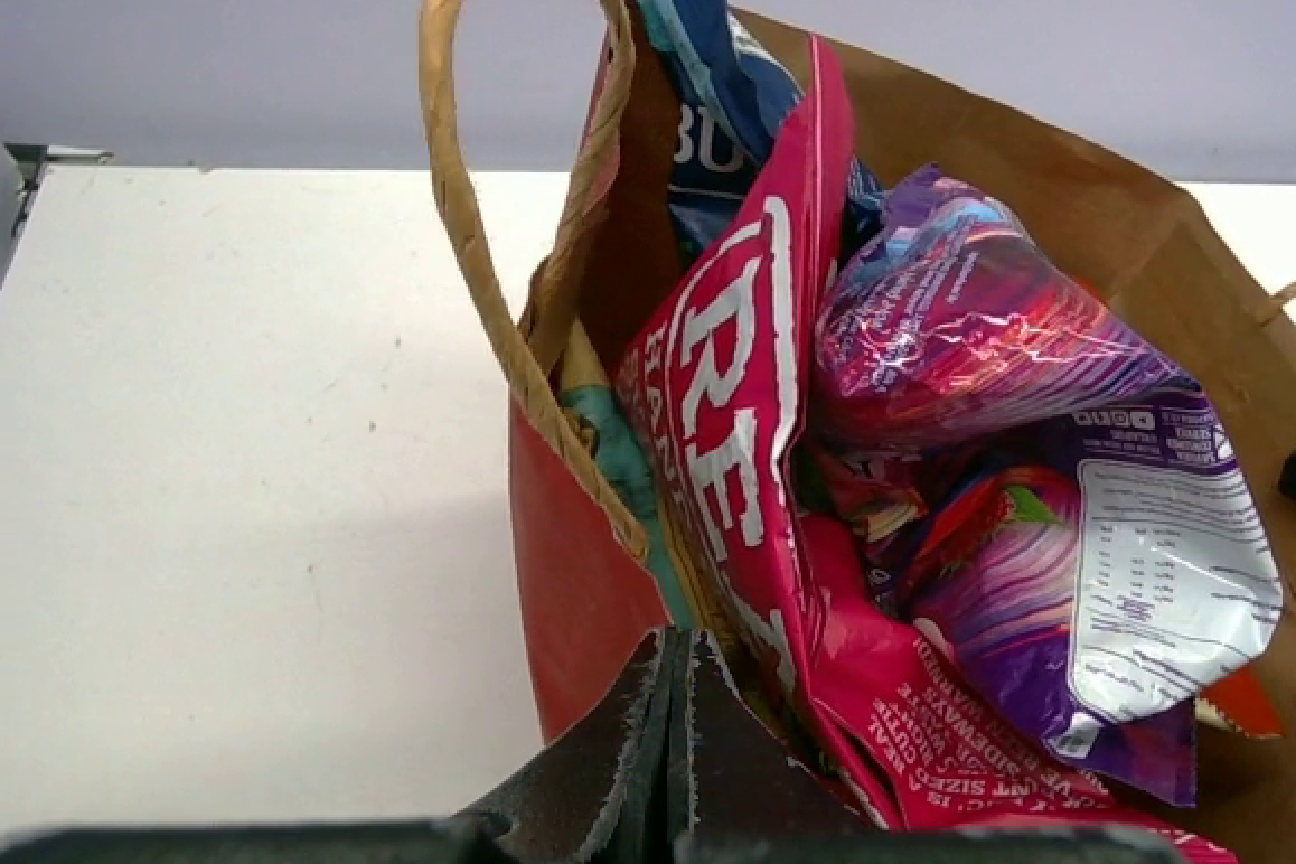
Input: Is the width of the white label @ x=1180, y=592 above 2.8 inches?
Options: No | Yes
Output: No
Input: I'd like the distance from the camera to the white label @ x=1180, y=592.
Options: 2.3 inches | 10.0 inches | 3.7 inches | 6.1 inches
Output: 6.1 inches
